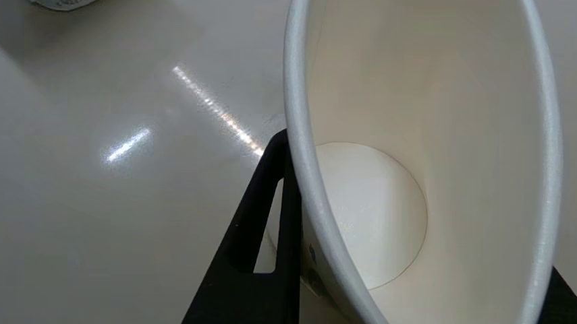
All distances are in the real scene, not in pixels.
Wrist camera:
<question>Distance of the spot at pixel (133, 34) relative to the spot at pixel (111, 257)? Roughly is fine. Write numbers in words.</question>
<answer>eleven centimetres</answer>
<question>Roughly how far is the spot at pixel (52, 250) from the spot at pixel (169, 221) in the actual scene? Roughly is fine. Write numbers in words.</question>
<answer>four centimetres</answer>
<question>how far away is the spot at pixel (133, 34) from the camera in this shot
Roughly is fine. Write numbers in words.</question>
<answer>twenty-two centimetres</answer>
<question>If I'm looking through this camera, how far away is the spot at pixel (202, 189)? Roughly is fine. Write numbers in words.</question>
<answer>eighteen centimetres</answer>
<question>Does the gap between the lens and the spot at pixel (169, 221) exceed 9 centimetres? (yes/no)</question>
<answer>yes</answer>
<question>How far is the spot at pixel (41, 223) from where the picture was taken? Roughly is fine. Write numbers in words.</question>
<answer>eighteen centimetres</answer>
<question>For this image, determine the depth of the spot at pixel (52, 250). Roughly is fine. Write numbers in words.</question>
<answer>eighteen centimetres</answer>
